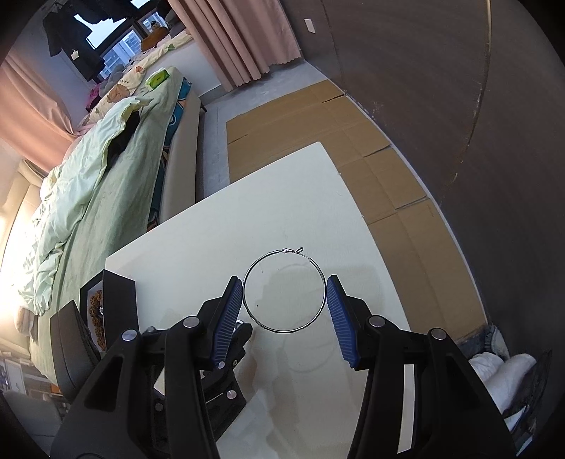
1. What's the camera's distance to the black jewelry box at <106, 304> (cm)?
Roughly 19.7 centimetres from the viewpoint.
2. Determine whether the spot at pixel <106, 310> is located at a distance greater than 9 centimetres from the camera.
yep
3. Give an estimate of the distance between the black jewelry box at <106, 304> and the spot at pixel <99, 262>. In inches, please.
They're about 9.0 inches apart.
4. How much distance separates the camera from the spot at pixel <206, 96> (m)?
The depth is 1.397 metres.
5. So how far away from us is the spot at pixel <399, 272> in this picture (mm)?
Looks like 552 millimetres.
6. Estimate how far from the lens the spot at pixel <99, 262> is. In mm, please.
That's 344 millimetres.
